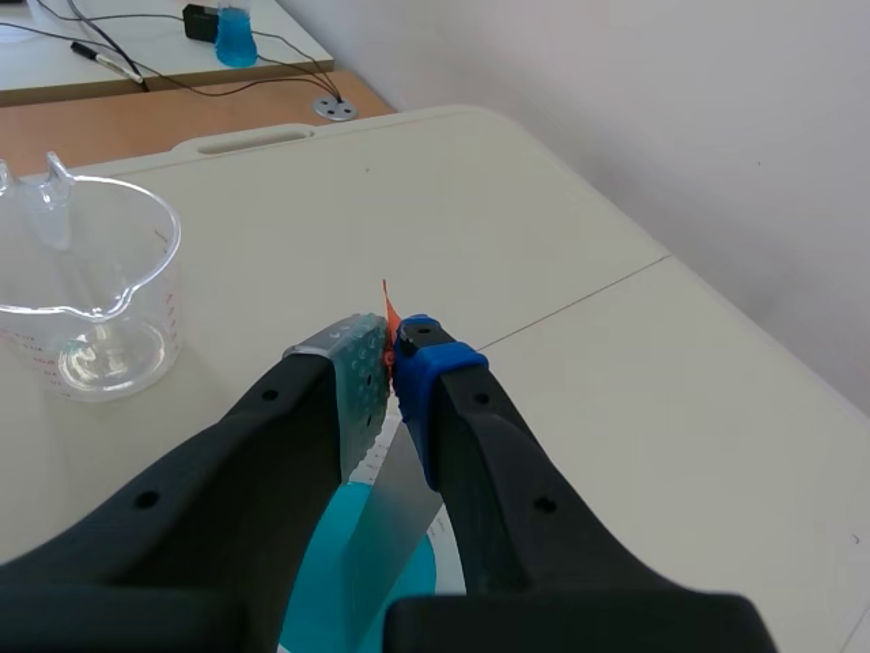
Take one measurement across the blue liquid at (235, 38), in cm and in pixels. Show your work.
Physical size: about 5.8 cm
Opposite edges: (216, 38), (252, 38)
Apparent size = 252 - 216 = 36 px
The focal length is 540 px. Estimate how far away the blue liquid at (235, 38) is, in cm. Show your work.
Depth = focal length * physical size / apparent size = 540 * 5.8 / 36 = 87.0 cm
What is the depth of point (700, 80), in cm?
54.1
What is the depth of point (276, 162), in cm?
43.7
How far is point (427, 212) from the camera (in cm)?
44.3
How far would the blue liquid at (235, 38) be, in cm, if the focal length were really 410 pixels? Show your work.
Depth = focal length * physical size / apparent size = 410 * 5.8 / 36 = 66.1 cm
